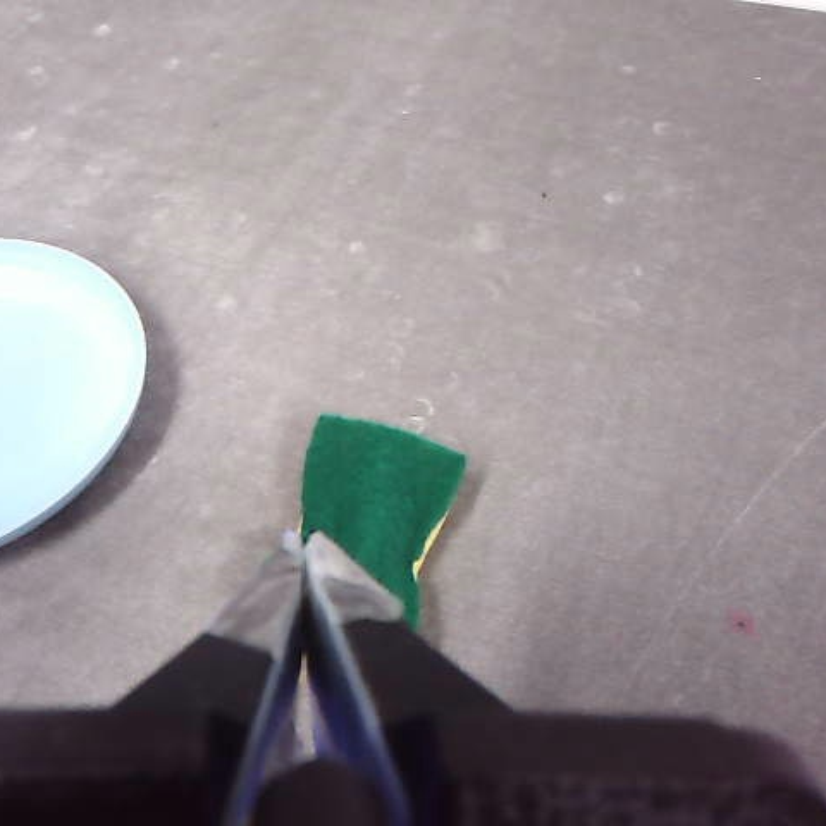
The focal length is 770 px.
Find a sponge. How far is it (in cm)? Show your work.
Position in the image: (379, 491)
Endpoints: (302, 495), (435, 536)
Apparent span = √((435 - 302)² + (536 - 495)²) = 139 px
Actual span ≈ 5.8 cm
Distance = focal length × actual span / apparent span = 770 × 5.8 / 139 = 32.1 cm
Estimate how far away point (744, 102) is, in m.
0.531
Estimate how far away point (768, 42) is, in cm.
57.6
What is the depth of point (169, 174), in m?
0.511
